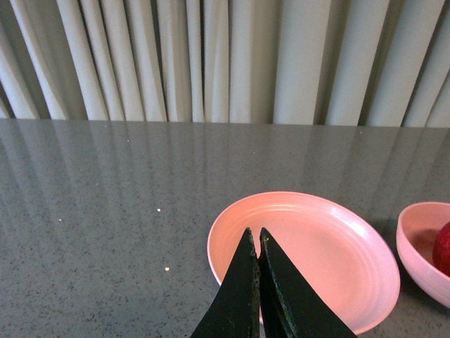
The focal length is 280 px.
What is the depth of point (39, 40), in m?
0.570
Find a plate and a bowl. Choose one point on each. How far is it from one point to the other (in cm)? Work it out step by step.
Plate: at (342, 257), depth ~ 31.3 cm
Bowl: at (420, 220), depth ~ 32.2 cm
Difference across the image ~ 10.3 cm
Depth difference = 32.2 - 31.3 = 0.9 cm
Distance = sqrt(difference across the image**2 + depth difference**2) = sqrt(10.3**2 + 0.9**2) = 10.3 cm
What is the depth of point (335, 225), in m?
0.350
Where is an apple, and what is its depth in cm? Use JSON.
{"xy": [441, 248], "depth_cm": 28.5}
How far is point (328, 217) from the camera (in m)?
0.360
